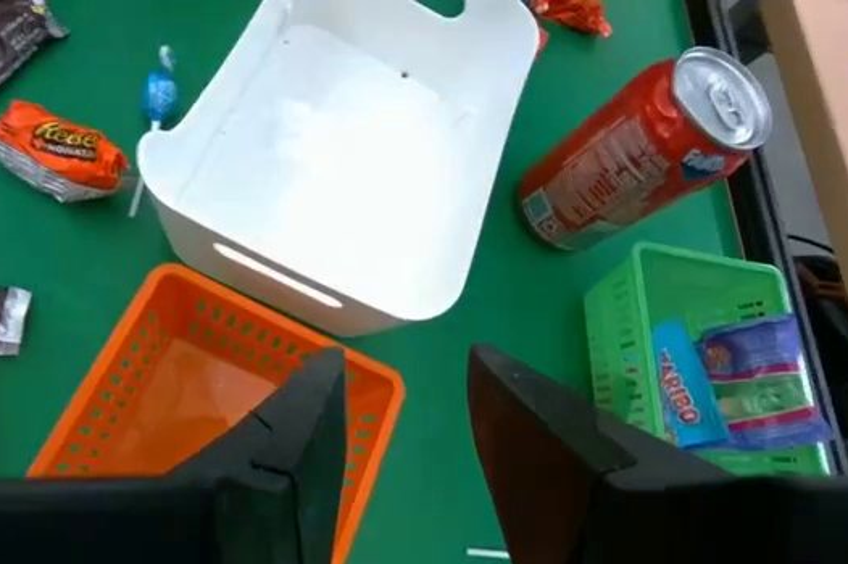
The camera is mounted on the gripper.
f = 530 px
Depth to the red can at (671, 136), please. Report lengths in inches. 9.3 in
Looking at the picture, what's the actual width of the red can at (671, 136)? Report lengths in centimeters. 5.9 cm
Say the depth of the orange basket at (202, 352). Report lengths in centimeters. 25.2 cm
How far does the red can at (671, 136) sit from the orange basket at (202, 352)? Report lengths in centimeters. 23.9 cm
